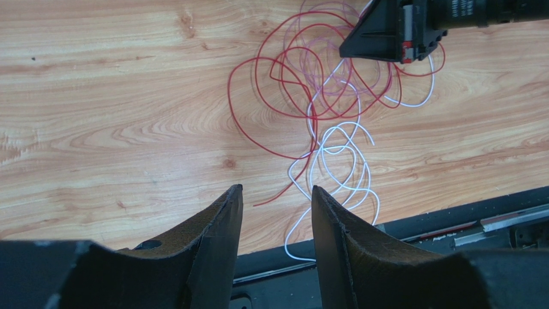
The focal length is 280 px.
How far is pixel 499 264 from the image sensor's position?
3.2 centimetres

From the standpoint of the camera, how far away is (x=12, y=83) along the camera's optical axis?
29.0 centimetres

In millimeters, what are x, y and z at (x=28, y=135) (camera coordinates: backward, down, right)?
(-296, -23, -268)

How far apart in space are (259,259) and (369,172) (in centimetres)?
18.4

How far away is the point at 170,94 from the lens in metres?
0.323

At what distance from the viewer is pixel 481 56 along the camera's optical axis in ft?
1.343

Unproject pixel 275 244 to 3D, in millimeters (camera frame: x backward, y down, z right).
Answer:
(-358, 112, -4)

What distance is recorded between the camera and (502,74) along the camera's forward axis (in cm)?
41.9

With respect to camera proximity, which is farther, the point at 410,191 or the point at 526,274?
the point at 410,191

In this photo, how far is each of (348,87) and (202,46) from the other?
0.192 metres

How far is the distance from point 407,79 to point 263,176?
24.0cm

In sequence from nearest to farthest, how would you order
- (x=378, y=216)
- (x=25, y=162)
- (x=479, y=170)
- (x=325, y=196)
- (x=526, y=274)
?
(x=526, y=274) < (x=325, y=196) < (x=25, y=162) < (x=378, y=216) < (x=479, y=170)

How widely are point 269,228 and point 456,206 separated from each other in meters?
0.294

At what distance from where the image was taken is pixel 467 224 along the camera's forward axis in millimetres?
434

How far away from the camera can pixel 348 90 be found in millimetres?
368

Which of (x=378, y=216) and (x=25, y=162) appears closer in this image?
(x=25, y=162)

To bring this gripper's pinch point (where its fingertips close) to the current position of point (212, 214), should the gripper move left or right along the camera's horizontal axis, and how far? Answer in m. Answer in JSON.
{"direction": "left", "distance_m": 0.023}

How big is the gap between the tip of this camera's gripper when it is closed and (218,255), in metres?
0.069

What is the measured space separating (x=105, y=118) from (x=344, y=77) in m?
0.293

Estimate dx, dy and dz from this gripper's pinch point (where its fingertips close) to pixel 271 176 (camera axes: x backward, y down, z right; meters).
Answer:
(-0.203, 0.006, -0.008)

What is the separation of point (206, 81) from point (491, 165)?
0.435m

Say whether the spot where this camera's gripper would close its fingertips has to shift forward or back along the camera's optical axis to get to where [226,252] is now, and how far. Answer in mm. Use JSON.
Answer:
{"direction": "back", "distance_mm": 54}

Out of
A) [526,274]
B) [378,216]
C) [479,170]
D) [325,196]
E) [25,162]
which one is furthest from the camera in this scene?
[479,170]

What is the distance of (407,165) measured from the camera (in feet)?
1.286

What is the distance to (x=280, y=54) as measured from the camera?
347 mm

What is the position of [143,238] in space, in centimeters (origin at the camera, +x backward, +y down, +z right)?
(-32.4, 9.6, -15.8)

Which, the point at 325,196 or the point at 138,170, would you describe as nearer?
the point at 325,196
